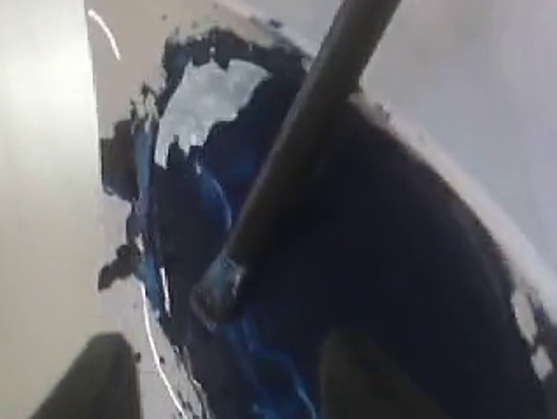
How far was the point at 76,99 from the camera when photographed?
42.1cm

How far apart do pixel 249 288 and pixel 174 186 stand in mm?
56

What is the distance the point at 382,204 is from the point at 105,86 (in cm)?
14.6

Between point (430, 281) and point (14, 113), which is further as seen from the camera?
point (14, 113)

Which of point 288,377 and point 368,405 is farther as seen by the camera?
point 288,377

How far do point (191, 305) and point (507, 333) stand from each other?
17.5 centimetres

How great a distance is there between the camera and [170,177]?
0.334 meters

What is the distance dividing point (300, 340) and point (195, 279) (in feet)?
0.227

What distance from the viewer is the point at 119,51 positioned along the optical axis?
1.028 feet

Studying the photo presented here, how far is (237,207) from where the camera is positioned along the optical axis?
299mm

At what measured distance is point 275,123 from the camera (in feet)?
0.850

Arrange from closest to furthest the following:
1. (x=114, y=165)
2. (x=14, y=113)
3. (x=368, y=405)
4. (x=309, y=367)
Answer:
(x=368, y=405) < (x=309, y=367) < (x=114, y=165) < (x=14, y=113)

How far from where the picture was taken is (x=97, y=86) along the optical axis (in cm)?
33.0

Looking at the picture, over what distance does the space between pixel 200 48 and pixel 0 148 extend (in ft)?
1.119

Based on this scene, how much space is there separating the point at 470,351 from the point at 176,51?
0.468 ft

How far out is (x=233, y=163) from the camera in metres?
0.291

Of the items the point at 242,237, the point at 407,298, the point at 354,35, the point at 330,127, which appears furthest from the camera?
the point at 242,237

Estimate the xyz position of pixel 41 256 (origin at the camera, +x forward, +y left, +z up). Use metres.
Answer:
(0.569, 0.159, -0.032)

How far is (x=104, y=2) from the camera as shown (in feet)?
0.964

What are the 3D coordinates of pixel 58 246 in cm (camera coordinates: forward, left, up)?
(52.5, 13.5, -2.3)

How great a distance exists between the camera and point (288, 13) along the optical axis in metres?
0.249

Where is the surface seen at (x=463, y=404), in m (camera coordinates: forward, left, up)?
(0.229, -0.047, -0.050)

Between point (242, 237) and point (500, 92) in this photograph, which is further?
point (242, 237)
